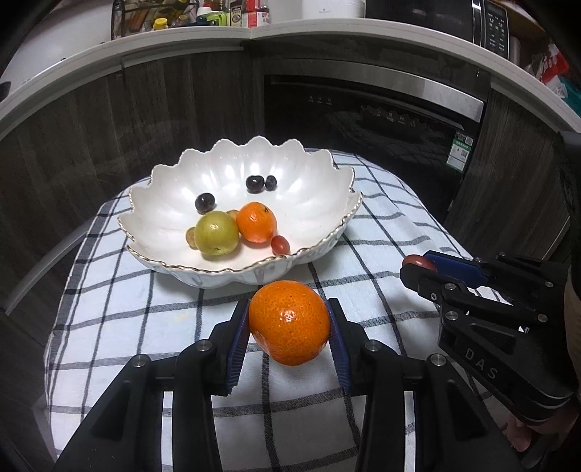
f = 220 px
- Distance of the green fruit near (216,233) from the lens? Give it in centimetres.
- 21.1cm
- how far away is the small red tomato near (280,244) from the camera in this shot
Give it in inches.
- 9.2in
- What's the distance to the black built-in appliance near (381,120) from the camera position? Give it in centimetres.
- 42.6cm
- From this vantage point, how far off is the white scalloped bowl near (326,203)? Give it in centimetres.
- 28.5cm
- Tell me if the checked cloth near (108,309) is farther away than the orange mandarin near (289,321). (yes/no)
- yes
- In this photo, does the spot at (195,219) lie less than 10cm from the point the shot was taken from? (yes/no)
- no
